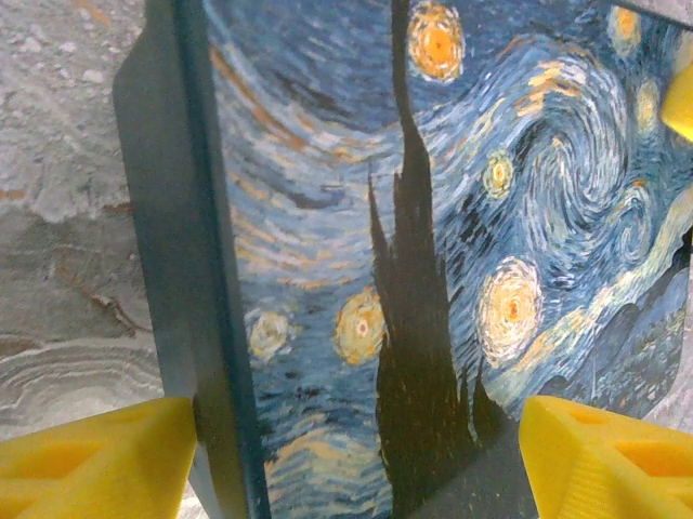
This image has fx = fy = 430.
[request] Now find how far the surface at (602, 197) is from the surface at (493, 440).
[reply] My estimate is 7.0 cm.
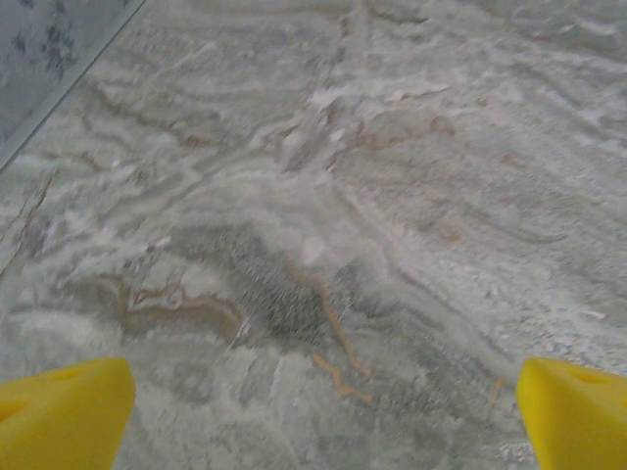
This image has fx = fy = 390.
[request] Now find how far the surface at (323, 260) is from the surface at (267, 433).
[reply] My estimate is 7.5 cm.
